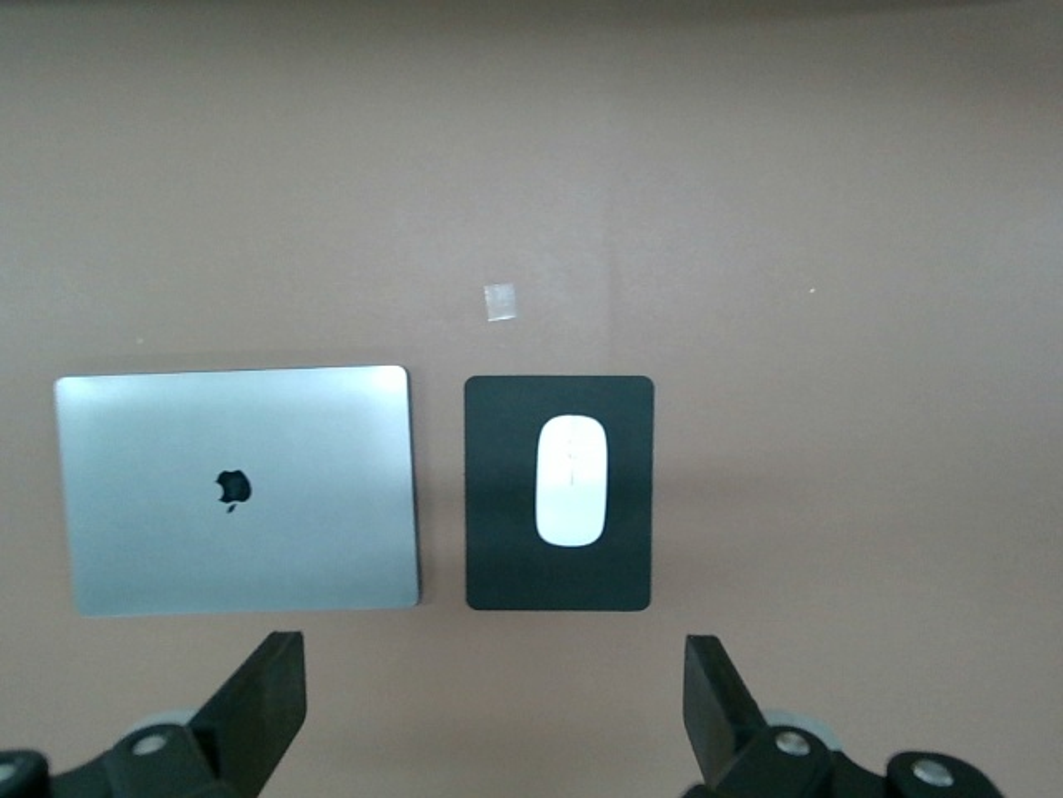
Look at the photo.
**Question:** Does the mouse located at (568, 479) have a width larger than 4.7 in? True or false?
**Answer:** false

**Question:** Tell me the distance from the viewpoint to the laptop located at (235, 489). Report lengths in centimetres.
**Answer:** I'd say 55.7 cm.

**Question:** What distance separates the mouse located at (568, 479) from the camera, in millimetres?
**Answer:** The depth is 561 mm.

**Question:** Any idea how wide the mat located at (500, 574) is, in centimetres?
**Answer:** About 16.2 cm.

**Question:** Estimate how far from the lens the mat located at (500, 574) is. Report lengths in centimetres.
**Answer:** Somewhere near 56.9 cm.

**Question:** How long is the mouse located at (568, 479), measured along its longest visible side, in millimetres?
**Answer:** Around 114 mm, longest side.

